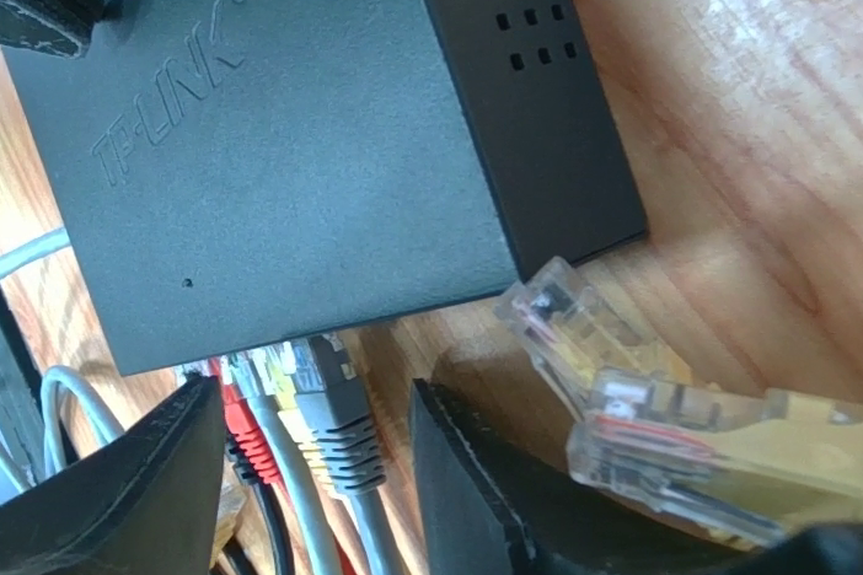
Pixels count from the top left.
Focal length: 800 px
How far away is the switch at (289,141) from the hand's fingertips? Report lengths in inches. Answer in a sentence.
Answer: From the end effector fingertips to the switch at (289,141) it is 2.0 in.
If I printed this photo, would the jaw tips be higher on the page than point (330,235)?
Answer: No.
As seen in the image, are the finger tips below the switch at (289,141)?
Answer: Yes.
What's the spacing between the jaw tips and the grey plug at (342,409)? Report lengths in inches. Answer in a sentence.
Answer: The gap from the gripper tips to the grey plug at (342,409) is around 0.2 in.
